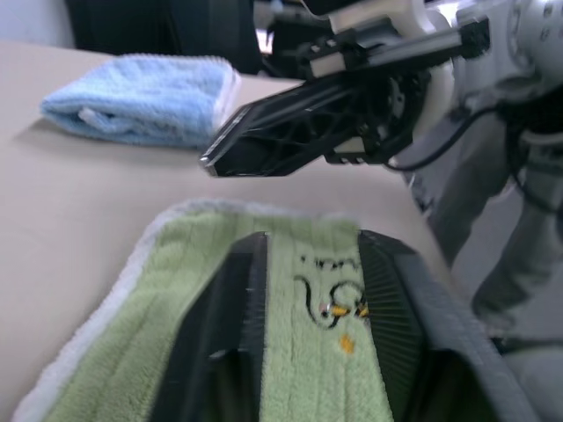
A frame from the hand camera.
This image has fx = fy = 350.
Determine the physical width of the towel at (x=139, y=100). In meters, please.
0.161 meters
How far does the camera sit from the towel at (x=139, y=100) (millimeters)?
302 millimeters
